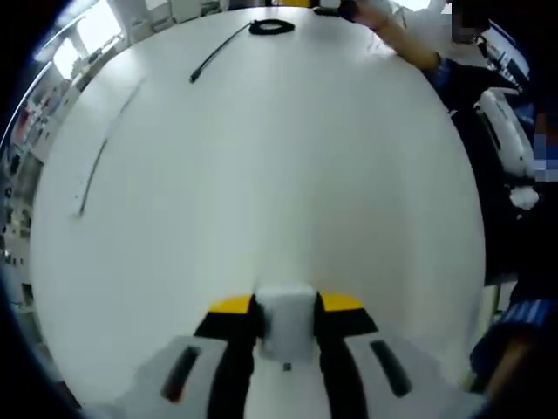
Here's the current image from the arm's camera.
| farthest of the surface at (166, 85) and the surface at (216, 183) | The surface at (166, 85) |
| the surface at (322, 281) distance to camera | 0.128 m |
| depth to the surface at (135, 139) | 0.167 m |
